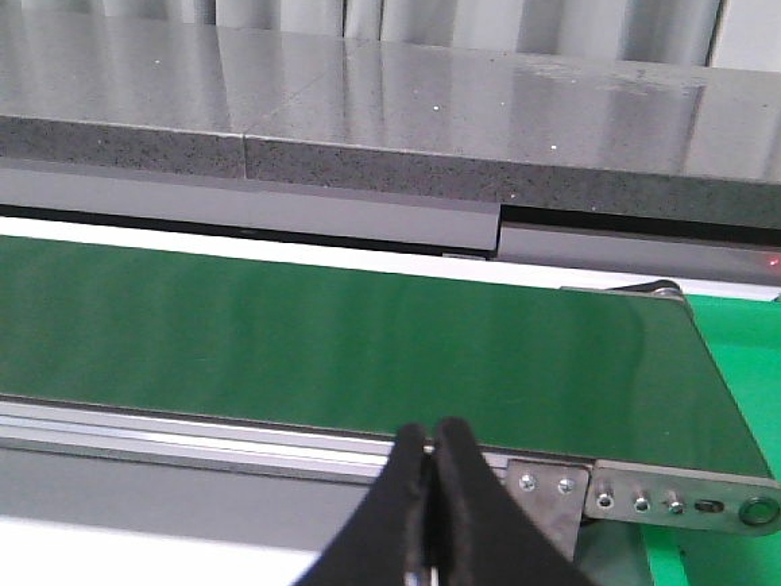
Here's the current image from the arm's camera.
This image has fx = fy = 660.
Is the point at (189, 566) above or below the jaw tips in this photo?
In the photo, the point at (189, 566) is below the jaw tips.
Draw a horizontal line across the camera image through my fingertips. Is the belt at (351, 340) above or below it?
In the camera image, the belt at (351, 340) is above the fingertips.
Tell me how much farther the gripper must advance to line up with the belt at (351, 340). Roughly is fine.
The belt at (351, 340): 0.21m.
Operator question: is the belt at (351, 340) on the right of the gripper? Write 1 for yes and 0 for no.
0
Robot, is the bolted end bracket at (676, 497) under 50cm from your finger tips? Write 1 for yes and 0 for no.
1
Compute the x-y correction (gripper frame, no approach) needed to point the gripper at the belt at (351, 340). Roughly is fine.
Go 0.04m to the left and 0.07m down.
